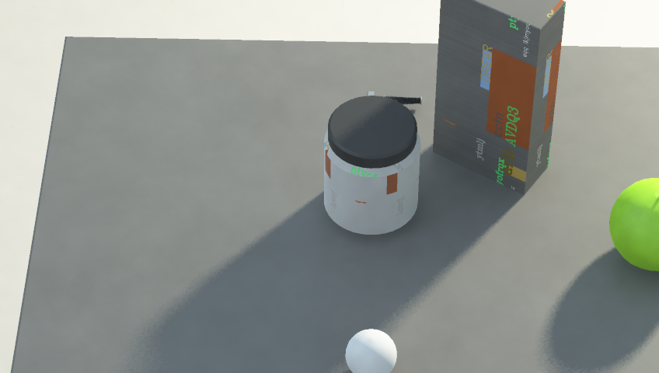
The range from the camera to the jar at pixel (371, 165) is 1.72 meters.
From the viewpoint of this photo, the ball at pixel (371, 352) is 1.65 meters away.
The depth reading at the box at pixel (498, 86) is 1.75 meters.
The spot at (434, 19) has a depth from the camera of 2.93 meters.
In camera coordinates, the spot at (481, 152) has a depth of 1.81 meters.
